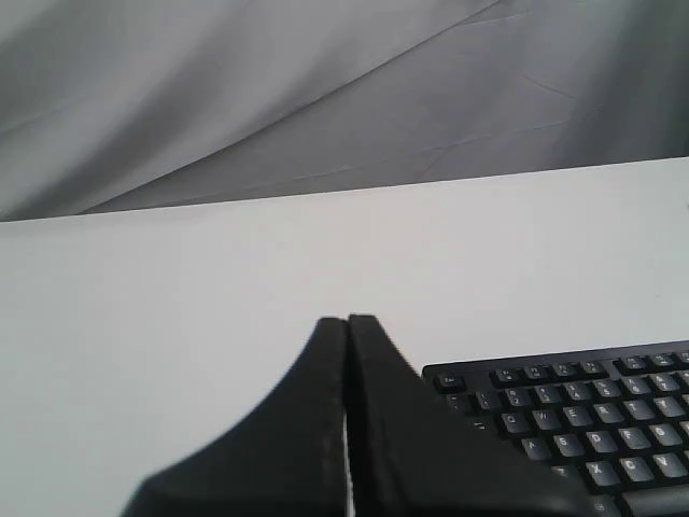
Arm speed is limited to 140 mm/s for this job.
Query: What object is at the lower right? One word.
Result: Keyboard
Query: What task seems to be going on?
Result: The gripper seems to be working near a keyboard on a white table, perhaps to press a key or move it.
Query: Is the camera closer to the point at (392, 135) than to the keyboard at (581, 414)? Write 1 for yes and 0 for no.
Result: 0
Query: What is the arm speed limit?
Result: The arm speed limit is 140 mm/s.
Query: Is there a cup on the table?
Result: No, there isn't one.
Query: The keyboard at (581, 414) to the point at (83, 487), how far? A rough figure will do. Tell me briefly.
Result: About 30 centimetres, straight-line.
